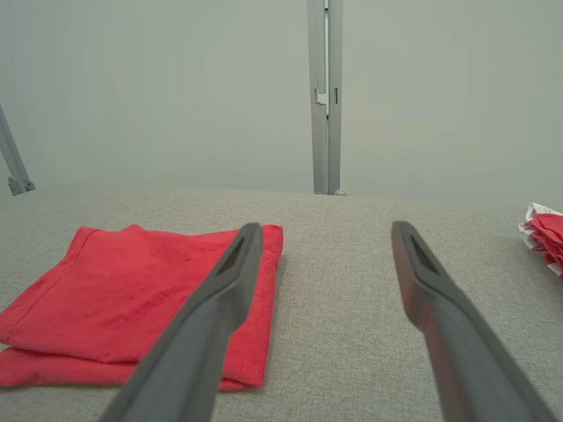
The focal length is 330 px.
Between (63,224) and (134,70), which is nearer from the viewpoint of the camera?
(63,224)

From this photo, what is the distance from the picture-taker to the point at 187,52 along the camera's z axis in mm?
815

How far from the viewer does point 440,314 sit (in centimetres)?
7.2

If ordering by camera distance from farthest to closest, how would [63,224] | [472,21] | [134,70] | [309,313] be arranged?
[134,70]
[472,21]
[63,224]
[309,313]

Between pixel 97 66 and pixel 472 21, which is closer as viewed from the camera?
pixel 472 21

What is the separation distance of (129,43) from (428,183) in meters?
0.84

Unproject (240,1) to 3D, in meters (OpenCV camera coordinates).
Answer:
(-0.091, -0.472, 0.729)

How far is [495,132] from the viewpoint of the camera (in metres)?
0.69

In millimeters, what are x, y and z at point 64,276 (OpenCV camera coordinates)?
(-200, 61, 318)

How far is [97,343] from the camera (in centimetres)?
26.6

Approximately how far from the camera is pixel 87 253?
1.092ft

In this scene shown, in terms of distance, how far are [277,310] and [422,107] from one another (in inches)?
24.42

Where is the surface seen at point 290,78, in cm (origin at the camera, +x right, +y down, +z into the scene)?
(2.3, -31.6, 76.8)

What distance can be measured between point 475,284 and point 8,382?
1.324ft

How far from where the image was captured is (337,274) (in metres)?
0.33

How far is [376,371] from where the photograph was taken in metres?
0.24

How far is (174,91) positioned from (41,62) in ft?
1.37

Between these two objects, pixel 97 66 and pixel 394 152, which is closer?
pixel 394 152

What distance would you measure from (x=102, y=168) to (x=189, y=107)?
0.38 meters

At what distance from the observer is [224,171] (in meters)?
0.93

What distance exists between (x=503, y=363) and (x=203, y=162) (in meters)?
0.93

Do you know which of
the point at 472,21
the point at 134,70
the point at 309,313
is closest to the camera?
the point at 309,313

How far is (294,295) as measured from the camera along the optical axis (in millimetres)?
312
